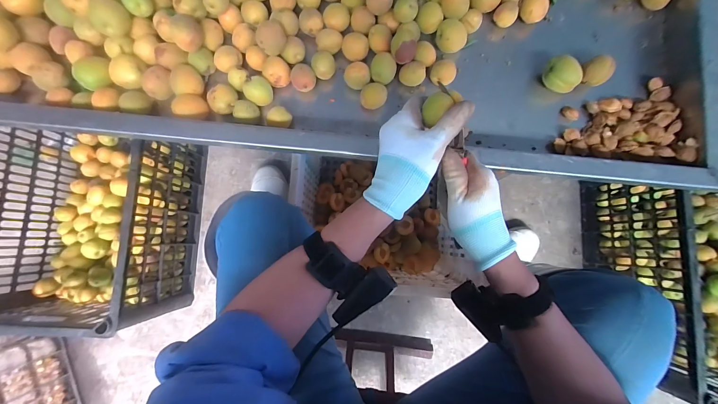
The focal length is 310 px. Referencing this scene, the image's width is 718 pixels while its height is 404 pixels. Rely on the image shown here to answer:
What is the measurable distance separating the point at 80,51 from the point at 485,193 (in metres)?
0.578

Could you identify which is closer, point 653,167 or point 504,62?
point 653,167

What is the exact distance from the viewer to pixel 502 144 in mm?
446

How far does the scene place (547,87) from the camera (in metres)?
0.449

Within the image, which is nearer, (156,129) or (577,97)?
(156,129)

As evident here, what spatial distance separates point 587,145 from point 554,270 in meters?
0.193

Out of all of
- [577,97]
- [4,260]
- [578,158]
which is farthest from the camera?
[4,260]

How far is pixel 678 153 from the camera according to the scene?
0.417 metres

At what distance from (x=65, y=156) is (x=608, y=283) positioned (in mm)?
1147

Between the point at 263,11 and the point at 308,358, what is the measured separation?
46.4 cm

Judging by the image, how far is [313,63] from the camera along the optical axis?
0.441 meters

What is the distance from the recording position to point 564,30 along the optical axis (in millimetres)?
474

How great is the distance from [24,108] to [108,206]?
0.420 meters

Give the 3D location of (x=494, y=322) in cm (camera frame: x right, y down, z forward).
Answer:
(15.5, 13.8, 35.6)

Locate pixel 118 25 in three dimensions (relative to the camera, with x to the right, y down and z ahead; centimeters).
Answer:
(-32.8, -24.1, 42.5)

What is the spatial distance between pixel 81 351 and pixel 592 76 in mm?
1218

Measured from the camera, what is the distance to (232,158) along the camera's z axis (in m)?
0.847

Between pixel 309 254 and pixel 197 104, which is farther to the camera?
pixel 197 104

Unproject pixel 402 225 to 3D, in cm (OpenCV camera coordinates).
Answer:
(10.4, 5.6, 75.1)

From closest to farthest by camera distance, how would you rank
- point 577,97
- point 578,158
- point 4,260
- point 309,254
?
point 309,254 → point 578,158 → point 577,97 → point 4,260

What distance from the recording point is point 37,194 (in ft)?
2.432

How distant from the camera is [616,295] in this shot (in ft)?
1.186

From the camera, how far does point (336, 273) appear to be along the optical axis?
0.309 metres
